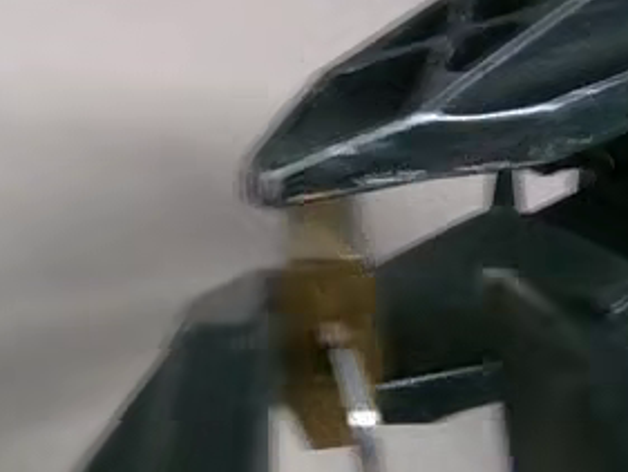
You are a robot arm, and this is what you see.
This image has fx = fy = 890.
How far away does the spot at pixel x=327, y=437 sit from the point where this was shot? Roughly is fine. 11 centimetres.
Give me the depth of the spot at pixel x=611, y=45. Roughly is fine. 10 centimetres.
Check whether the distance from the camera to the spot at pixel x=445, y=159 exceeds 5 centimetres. Yep.
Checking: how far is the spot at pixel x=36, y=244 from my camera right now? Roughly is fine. 22 centimetres.
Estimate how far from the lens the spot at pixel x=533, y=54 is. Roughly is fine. 9 centimetres.
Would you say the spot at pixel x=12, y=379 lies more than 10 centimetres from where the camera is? Yep.
